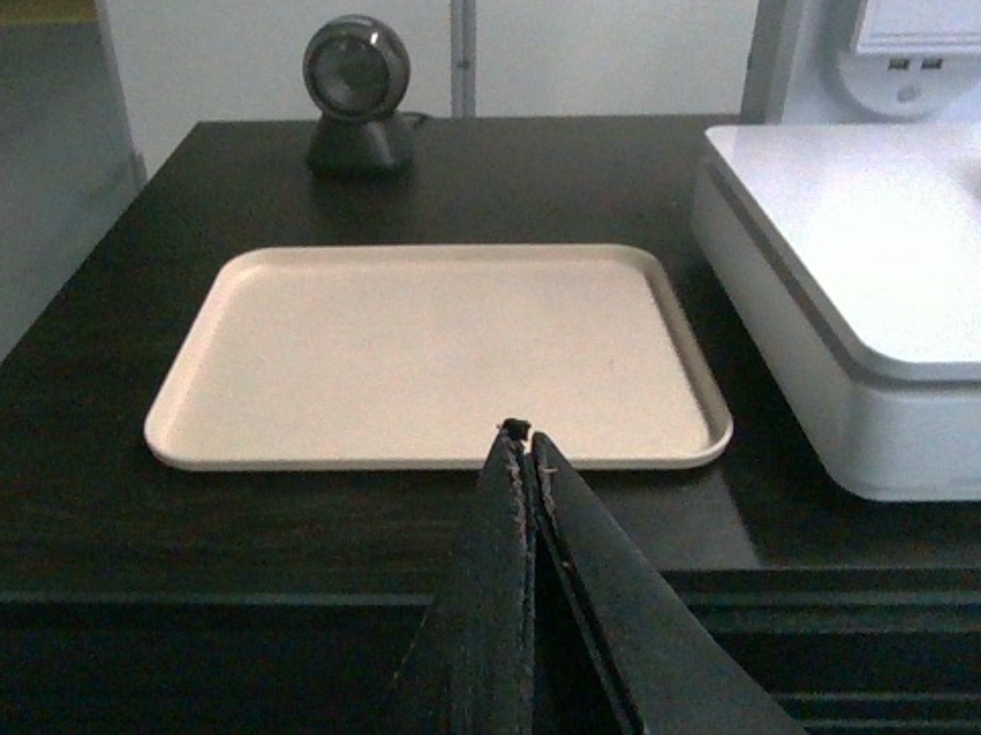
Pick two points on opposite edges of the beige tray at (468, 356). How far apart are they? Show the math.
True span ≈ 30.2 cm
Endpoints: (177, 358), (701, 356)
Span in pixels = √((701 − 177)² + (358 − 356)²) = 524 px
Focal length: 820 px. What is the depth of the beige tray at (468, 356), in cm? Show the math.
Distance from the camera = focal length × true span ÷ span in pixels = 820 × 30.2 ÷ 524 = 47.3 cm
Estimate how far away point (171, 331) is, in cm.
51.7
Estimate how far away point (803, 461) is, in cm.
39.9
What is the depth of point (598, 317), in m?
0.514
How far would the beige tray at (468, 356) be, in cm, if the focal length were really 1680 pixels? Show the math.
Distance from the camera = focal length × true span ÷ span in pixels = 1680 × 30.2 ÷ 524 = 96.8 cm
